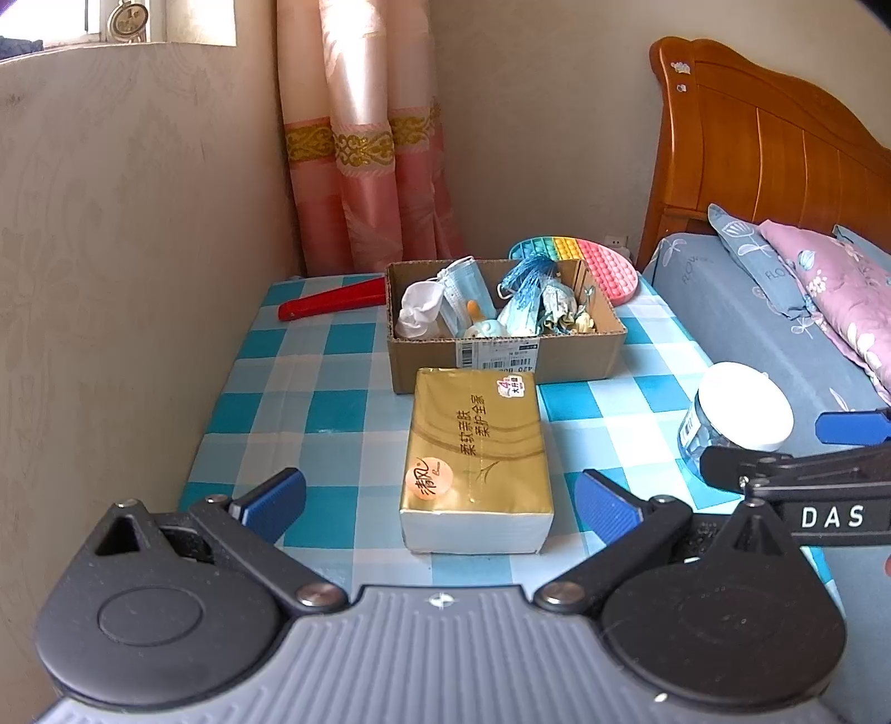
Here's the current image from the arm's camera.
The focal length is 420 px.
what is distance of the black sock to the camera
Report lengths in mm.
I don't see a black sock.
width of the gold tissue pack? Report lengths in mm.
Approximately 94mm.
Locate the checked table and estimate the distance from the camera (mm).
[312, 390], 406mm
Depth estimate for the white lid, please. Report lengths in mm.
It's roughly 274mm from the lens.
